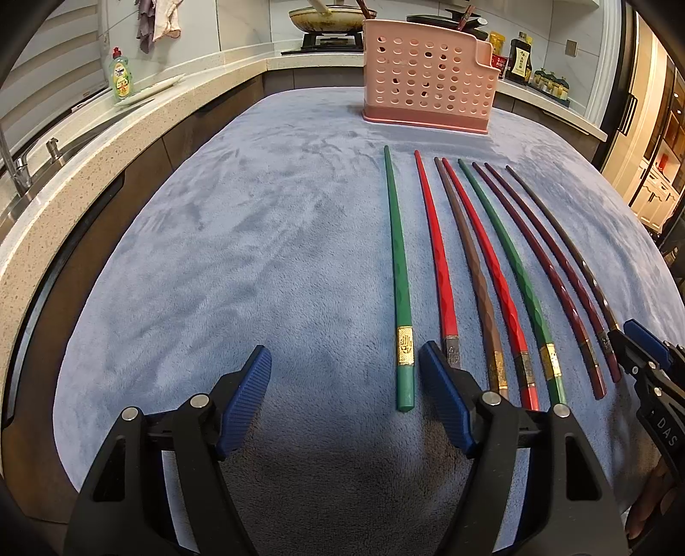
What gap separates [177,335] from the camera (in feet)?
0.401

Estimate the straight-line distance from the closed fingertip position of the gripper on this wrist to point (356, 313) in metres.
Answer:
0.018

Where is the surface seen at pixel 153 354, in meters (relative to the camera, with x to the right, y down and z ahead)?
(-0.105, 0.043, 0.114)

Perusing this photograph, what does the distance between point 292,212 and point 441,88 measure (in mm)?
264

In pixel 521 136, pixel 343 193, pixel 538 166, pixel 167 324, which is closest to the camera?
pixel 167 324

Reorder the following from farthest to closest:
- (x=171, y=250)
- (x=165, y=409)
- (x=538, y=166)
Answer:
(x=538, y=166), (x=171, y=250), (x=165, y=409)

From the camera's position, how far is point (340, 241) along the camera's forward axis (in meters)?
0.163

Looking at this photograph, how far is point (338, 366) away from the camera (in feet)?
0.378

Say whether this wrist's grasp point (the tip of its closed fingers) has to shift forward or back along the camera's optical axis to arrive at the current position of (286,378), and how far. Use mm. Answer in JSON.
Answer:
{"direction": "back", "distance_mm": 19}

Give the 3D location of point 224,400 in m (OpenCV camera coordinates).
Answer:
(-0.039, 0.041, 0.074)

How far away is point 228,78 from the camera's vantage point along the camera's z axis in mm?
387

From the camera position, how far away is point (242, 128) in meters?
0.304

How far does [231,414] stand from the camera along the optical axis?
0.070 m

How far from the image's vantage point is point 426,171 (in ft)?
0.717

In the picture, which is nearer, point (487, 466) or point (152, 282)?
point (487, 466)

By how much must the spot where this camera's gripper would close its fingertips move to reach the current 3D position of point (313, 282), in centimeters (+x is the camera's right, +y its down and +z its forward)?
(-1.6, -3.2, 1.3)

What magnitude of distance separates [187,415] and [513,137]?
48.2 centimetres

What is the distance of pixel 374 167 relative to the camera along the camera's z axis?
0.723ft

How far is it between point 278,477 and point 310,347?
6.4cm

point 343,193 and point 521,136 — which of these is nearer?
point 343,193

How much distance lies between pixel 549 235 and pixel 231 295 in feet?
0.778

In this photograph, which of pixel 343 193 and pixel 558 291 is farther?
pixel 343 193

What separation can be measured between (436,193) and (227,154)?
222 millimetres

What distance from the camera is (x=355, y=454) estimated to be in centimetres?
9.1

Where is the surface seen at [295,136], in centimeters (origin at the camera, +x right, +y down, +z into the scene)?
(-5.5, -16.3, 26.9)

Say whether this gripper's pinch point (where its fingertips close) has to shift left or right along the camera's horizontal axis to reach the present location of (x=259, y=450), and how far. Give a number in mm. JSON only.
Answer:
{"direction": "left", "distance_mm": 36}

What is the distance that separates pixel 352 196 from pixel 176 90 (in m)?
0.463
